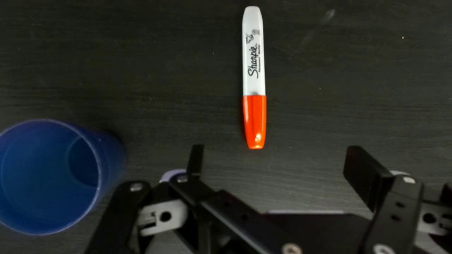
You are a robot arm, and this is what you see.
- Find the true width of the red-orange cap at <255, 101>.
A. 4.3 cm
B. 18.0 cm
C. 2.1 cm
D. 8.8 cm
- C
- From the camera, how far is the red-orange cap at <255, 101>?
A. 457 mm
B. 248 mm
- B
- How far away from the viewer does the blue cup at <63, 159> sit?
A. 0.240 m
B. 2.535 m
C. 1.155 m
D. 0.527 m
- A
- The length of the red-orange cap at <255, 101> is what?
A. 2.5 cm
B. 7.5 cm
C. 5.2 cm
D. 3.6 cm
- C
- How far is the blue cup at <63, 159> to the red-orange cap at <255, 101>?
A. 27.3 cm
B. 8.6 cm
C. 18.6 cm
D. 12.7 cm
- C
